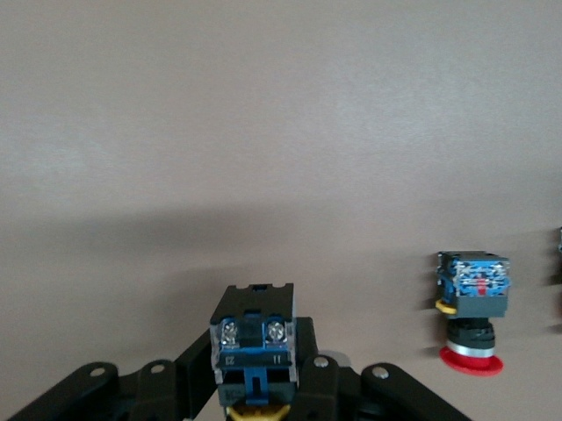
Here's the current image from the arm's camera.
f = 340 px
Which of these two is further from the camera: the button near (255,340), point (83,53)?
Point (83,53)
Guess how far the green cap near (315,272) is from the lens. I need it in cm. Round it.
Not in this picture
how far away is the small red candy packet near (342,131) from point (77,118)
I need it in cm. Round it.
Can't see any small red candy packet
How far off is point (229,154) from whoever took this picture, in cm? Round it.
24 cm
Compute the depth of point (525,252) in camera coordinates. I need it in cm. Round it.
24 cm
